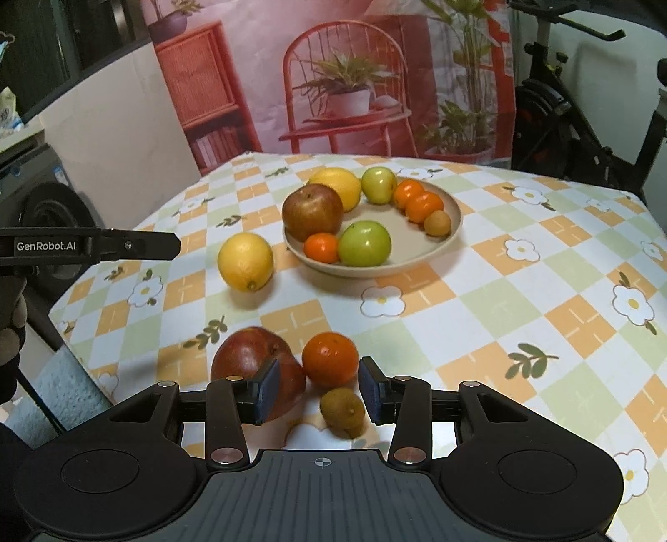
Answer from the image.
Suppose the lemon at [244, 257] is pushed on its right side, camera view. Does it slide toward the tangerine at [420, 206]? no
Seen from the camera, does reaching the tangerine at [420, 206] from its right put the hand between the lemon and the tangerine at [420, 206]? no
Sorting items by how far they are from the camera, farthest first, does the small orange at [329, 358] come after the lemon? yes
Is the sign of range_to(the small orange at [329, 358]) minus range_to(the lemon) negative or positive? negative
